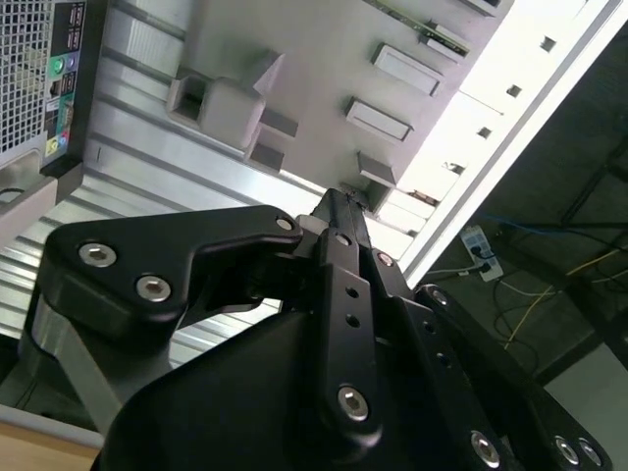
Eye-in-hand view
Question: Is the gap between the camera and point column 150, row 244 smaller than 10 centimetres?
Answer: yes

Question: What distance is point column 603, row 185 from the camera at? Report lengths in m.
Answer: 1.184

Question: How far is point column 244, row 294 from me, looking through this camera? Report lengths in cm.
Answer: 10.7

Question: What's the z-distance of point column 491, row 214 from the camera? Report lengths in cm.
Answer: 128.3

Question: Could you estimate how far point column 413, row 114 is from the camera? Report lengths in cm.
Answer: 33.0

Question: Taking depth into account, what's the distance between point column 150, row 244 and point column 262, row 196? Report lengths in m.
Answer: 0.310

